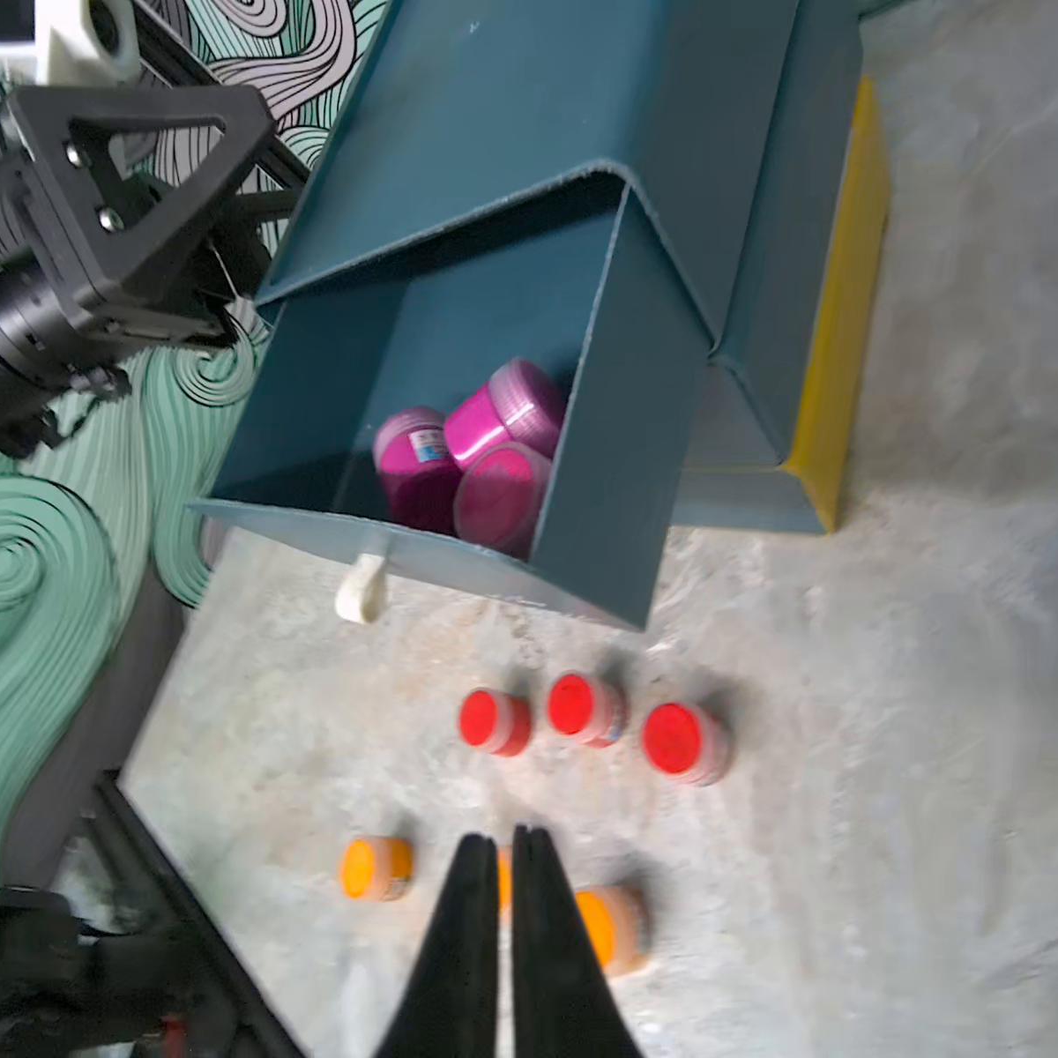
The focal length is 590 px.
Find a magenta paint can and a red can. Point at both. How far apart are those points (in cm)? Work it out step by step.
Magenta paint can: at (503, 490), depth ≈ 17.1 cm
Red can: at (491, 714), depth ≈ 33.4 cm
Offset in the image plane ≈ 10.9 cm
Depth offset = 33.4 - 17.1 = 16.3 cm
Straight-line distance = √(offset in the image plane² + depth offset²) = √(10.9² + 16.3²) = 19.6 cm
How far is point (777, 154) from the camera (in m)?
0.204
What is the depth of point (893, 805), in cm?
23.3
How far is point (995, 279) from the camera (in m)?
0.278
